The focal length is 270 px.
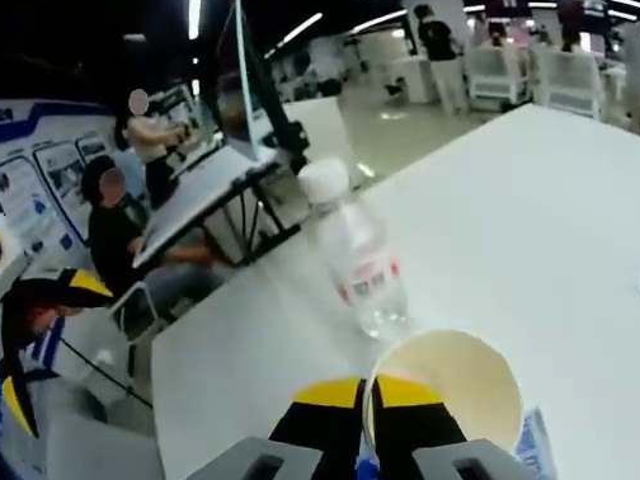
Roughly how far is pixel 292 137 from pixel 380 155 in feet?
6.547

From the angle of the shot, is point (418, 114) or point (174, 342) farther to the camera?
point (418, 114)

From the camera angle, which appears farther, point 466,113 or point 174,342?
point 466,113

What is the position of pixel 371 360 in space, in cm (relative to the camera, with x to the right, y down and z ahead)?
(4.7, 11.6, 24.0)

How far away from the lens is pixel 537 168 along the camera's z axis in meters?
0.350

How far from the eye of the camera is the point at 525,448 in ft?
0.340

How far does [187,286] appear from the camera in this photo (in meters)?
1.128

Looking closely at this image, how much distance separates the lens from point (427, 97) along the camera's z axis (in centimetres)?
278.8

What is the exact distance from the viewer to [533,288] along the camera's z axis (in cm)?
21.3

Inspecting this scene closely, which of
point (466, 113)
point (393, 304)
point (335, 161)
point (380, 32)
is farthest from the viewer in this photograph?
point (380, 32)

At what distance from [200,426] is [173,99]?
12.436ft

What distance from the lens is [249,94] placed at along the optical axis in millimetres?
305

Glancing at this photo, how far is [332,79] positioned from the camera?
4436mm

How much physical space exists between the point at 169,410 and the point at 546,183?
661 millimetres

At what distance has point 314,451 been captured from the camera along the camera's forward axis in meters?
0.053

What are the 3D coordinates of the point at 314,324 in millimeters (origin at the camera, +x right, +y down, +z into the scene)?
(-8, 97, 303)

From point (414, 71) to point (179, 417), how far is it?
358.3 centimetres

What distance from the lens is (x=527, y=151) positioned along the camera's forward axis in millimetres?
399

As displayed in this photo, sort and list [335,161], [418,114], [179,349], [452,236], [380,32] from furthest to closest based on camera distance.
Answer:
[380,32], [418,114], [179,349], [452,236], [335,161]

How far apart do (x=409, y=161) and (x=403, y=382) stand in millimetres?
2184

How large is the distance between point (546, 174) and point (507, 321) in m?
0.308

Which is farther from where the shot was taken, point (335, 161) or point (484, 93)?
point (484, 93)

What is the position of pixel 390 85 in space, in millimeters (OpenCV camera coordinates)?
(883, -2126, 3174)
